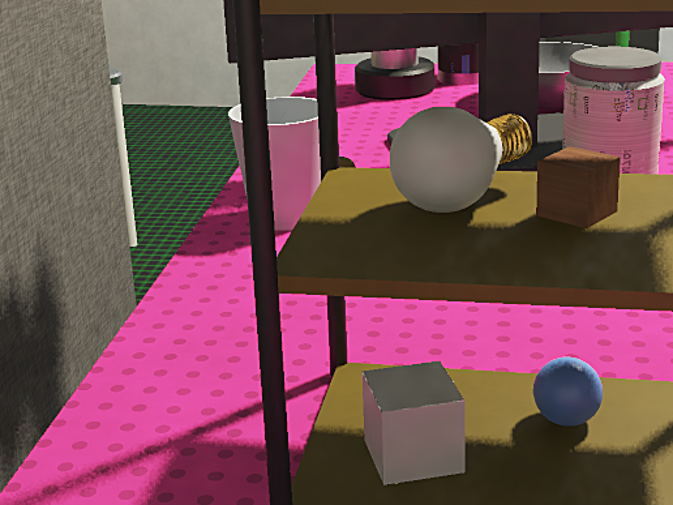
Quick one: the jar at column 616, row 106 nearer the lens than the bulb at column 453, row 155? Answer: No
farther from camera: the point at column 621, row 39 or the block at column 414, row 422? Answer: point at column 621, row 39
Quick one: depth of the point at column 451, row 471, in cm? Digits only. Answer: 61.4
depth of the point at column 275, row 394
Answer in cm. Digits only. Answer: 55.7
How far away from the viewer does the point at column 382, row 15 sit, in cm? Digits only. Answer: 108.8
